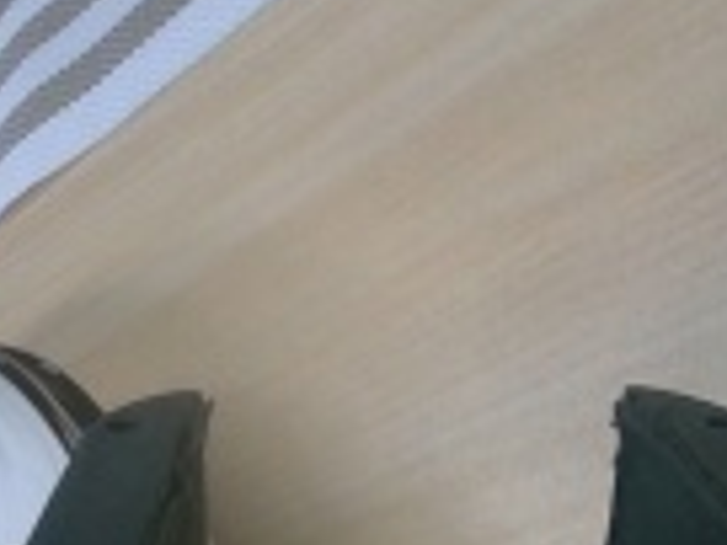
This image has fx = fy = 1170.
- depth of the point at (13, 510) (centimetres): 20.8
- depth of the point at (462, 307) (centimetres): 16.5
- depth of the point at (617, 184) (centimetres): 15.2
